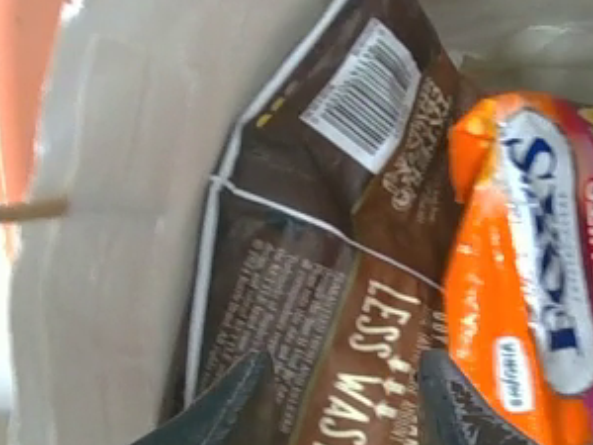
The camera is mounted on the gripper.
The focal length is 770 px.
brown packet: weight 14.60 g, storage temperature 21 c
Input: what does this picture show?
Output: a dark brown packet and a bright orange packet sit inside a pale bag or liner, with the dark gripper tips showing at the bottom edge.
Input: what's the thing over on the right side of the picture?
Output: it's a shiny orange packet with a white and purple label and dark blue lettering.
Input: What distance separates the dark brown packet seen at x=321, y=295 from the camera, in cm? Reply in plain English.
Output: Along the camera's viewing axis, the dark brown packet seen at x=321, y=295 is 24.3 cm out.
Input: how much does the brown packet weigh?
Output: the brown packet weighs 14.60 g.
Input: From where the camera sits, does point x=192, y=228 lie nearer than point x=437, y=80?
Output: yes
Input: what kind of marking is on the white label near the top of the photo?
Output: a black striped barcode
